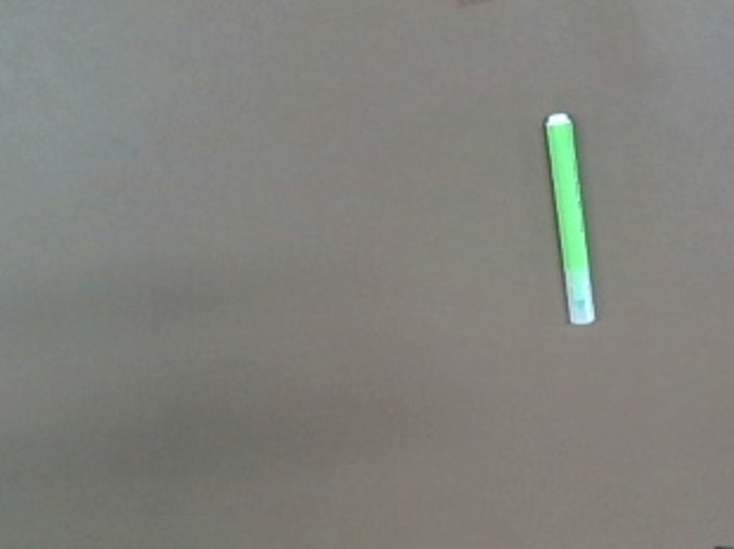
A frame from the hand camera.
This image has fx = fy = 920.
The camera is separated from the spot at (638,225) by 563 mm.
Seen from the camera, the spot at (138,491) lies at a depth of 641 mm.
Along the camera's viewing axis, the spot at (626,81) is 547 mm out.
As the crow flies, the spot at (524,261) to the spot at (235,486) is 242 mm.
